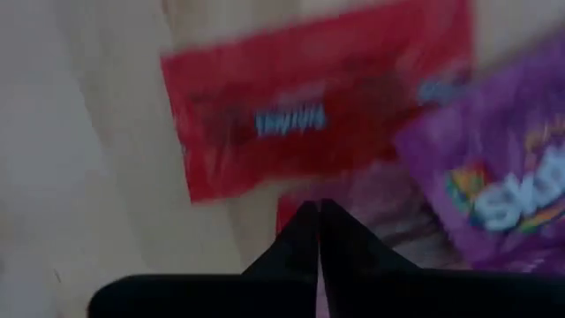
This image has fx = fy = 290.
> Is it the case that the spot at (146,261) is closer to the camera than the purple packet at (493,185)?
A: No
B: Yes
A
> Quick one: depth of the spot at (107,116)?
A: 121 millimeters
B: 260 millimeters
A
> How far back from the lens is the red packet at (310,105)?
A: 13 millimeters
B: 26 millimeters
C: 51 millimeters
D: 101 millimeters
D
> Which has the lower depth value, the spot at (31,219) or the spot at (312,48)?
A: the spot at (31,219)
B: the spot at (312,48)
B
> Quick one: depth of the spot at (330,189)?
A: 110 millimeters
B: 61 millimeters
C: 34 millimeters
A
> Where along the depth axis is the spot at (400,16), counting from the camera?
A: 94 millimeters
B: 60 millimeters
A
